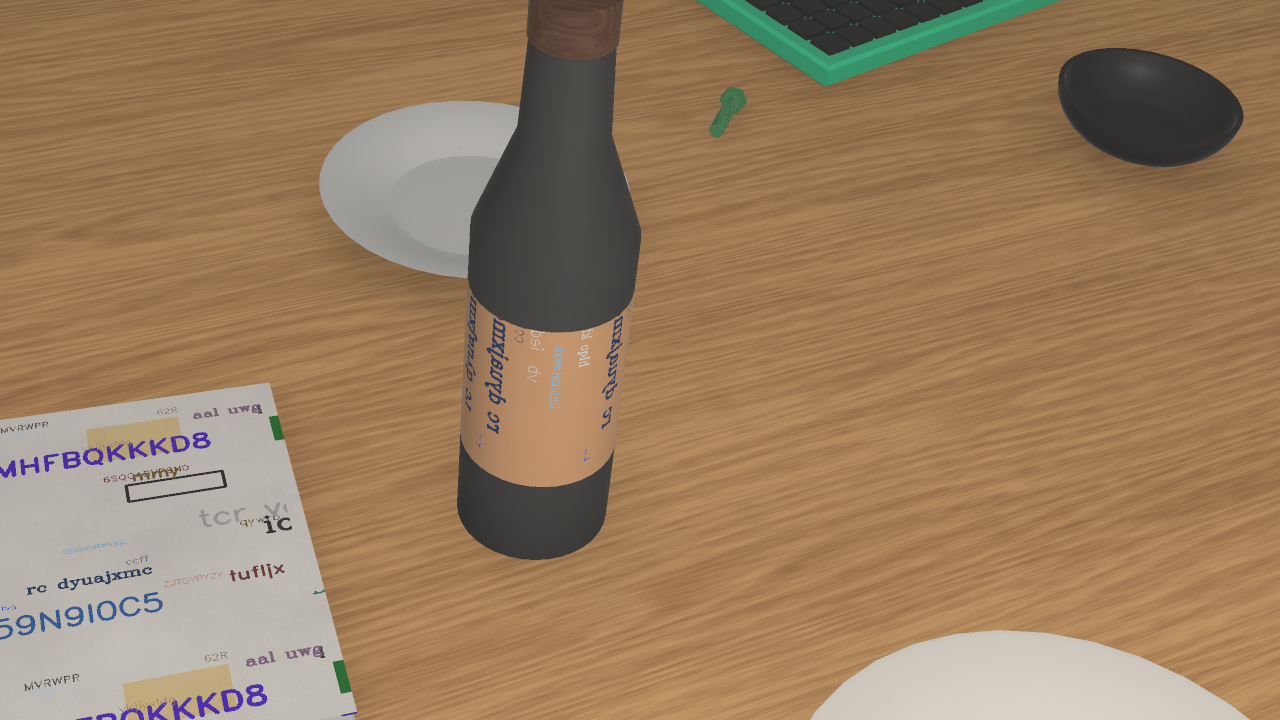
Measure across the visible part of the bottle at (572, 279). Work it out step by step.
Physical size ≈ 5.8 cm
Edge pixels: (468, 274), (635, 283)
Size in the image = √((635 - 468)² + (283 - 274)²) = 167 px
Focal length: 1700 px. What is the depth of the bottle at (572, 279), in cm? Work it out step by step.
Distance from the camera = focal length × physical size / size in the image = 1700 × 5.8 / 167 = 59.0 cm
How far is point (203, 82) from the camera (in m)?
0.90
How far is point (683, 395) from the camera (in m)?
0.74
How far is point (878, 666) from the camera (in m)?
0.61
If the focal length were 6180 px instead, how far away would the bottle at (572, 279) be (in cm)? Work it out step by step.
Distance from the camera = focal length × physical size / size in the image = 6180 × 5.8 / 167 = 214.6 cm
